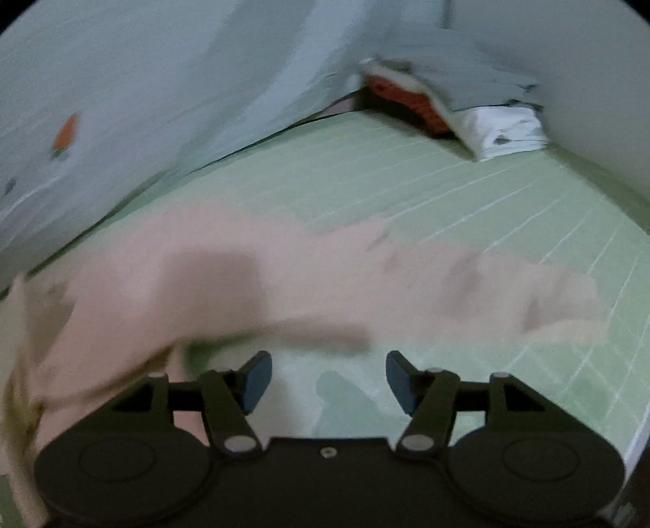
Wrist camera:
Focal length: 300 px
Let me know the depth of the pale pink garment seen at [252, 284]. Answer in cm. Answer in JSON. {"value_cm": 25.1}
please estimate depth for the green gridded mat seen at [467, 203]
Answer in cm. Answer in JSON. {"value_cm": 30.7}
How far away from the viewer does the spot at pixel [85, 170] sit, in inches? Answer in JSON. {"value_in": 11.5}
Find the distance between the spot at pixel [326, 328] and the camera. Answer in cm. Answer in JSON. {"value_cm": 21.5}
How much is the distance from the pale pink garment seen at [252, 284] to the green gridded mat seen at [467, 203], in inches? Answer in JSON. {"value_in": 9.6}
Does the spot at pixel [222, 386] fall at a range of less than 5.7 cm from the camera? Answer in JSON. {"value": false}
